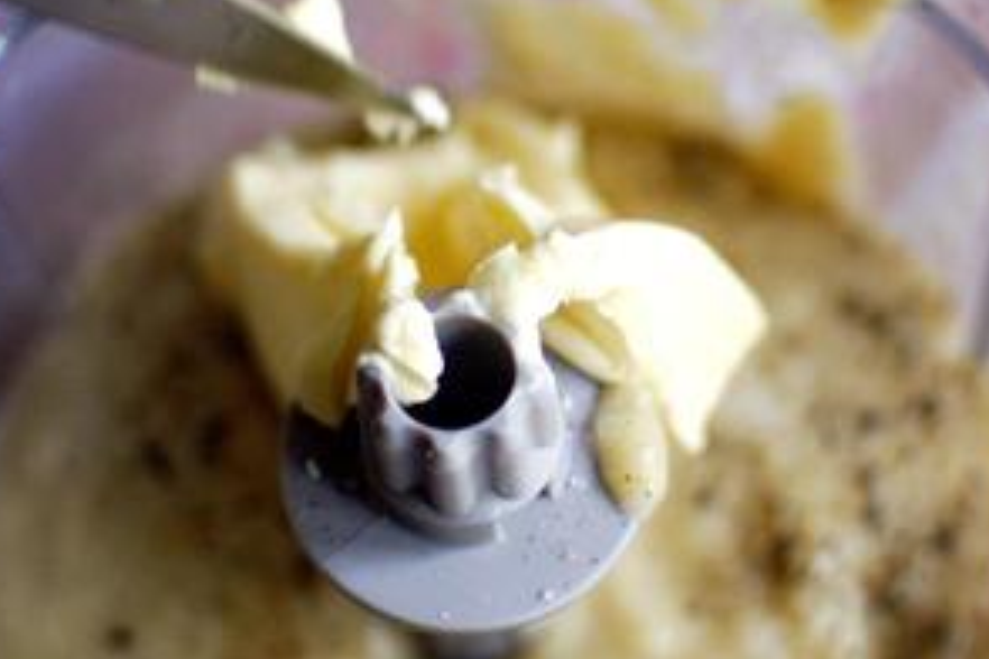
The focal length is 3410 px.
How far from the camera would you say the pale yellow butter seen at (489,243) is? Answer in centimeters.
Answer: around 42.9 centimeters
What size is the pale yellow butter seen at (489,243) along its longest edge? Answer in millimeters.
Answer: around 71 millimeters
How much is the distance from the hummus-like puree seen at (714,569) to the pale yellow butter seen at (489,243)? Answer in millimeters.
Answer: around 56 millimeters
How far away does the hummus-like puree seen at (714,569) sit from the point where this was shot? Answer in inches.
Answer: around 17.7 inches
